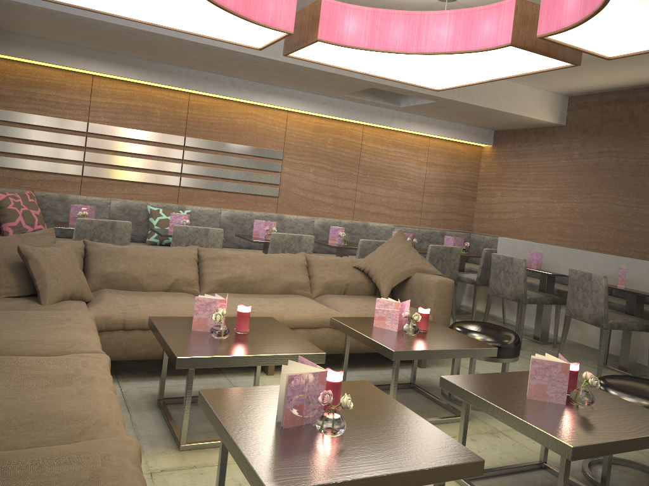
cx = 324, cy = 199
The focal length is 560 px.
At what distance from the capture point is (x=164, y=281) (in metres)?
3.45

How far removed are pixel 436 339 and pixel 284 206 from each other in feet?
11.2

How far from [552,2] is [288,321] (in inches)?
85.6

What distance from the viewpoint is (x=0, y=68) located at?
4.88 metres

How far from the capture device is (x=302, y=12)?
3.09 m

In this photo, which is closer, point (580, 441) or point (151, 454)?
point (580, 441)

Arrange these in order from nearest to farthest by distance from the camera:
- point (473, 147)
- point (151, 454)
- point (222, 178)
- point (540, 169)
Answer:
point (151, 454) → point (222, 178) → point (540, 169) → point (473, 147)

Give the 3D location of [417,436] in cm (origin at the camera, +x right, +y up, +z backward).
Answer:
(28, -72, -170)

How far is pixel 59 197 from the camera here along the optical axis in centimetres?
499

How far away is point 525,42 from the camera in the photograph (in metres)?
2.62

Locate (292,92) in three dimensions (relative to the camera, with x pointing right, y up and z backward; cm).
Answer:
(-34, 113, -591)

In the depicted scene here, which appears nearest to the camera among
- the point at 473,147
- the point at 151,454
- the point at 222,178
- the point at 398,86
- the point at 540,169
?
the point at 151,454

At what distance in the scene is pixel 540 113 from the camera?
6.04m

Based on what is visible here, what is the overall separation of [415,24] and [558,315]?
319cm

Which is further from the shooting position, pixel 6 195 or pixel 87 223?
pixel 6 195

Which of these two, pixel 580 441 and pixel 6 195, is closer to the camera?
pixel 580 441

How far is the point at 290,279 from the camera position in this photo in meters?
3.83

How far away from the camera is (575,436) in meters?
1.83

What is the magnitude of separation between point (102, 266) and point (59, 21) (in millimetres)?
2048

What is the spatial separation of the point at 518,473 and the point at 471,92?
3.94m

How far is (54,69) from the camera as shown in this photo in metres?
5.07

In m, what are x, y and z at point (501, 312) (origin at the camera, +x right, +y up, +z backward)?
(1.93, -1.25, -6.13)

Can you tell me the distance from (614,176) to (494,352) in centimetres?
352
